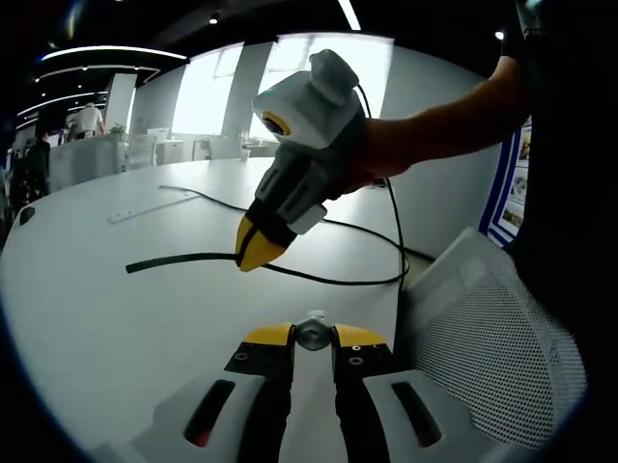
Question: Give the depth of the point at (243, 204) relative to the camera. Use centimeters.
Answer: 55.5

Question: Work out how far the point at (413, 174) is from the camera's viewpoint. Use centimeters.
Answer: 205.2

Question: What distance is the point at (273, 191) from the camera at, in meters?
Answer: 0.185

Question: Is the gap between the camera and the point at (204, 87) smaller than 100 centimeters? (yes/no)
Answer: No.

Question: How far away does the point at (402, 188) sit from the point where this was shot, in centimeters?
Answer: 216.7

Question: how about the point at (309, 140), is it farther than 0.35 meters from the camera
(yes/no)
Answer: No.

